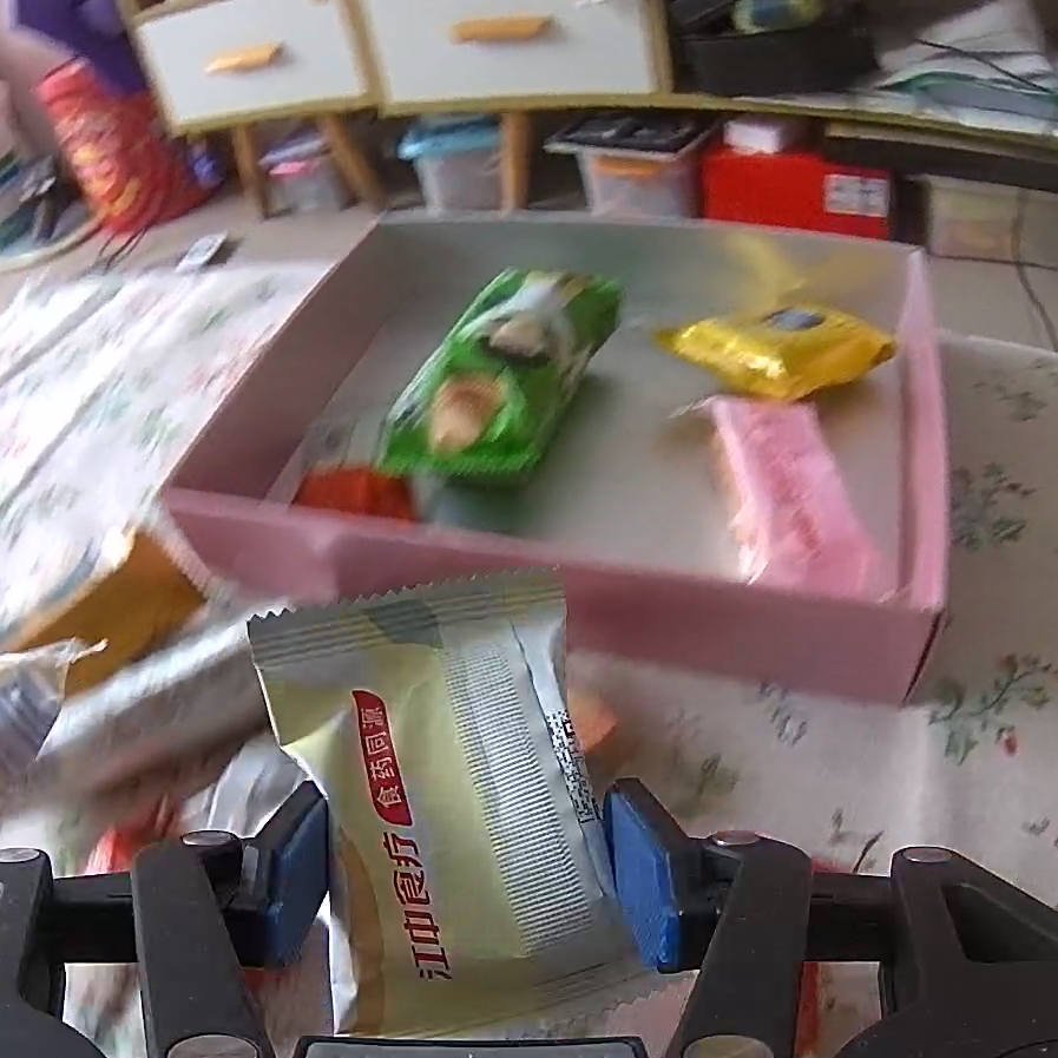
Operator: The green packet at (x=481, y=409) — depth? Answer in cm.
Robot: 29.3 centimetres
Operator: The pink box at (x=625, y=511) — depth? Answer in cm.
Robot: 30.4 centimetres
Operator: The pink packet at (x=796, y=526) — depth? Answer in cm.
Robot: 25.0 centimetres
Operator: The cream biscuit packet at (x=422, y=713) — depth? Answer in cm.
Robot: 14.2 centimetres
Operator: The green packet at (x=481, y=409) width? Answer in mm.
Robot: 50 millimetres
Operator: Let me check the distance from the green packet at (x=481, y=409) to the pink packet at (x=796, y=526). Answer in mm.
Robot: 111 millimetres
